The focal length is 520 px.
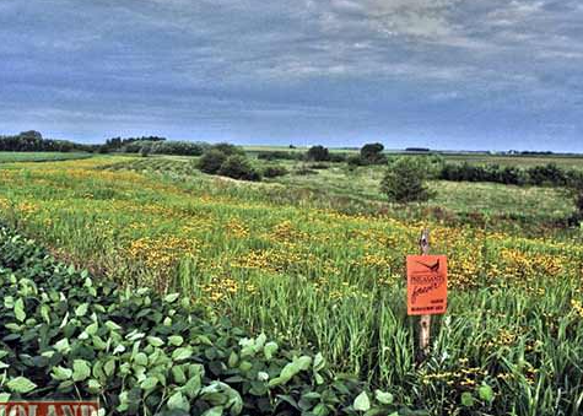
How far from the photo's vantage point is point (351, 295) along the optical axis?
498 centimetres

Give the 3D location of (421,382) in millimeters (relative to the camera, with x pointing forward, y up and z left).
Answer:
(3454, -1140, -848)

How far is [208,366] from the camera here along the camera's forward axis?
238cm

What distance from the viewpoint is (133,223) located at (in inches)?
372

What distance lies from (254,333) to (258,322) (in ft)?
0.78

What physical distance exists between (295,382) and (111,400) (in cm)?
79

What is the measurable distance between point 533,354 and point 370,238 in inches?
247

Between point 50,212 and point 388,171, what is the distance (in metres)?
23.5

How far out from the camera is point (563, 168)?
52.3 m

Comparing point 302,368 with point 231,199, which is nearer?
point 302,368

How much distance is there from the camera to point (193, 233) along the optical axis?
8634mm

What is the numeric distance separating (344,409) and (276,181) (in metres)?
51.4

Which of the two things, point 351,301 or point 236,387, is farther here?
point 351,301

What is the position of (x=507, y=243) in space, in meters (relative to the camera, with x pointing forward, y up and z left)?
(10.28, -0.69, -4.14)

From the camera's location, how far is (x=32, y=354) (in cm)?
260

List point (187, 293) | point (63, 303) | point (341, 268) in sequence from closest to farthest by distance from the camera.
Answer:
point (63, 303) → point (187, 293) → point (341, 268)

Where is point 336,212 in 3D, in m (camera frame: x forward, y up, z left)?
(15.85, -0.15, -1.36)

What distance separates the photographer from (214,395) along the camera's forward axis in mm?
1899

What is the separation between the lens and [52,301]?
3.25 metres

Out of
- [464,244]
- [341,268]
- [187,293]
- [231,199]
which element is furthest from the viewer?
[231,199]

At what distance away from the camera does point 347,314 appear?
4.05m

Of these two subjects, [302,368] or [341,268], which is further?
[341,268]

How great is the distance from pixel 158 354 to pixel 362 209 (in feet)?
55.7
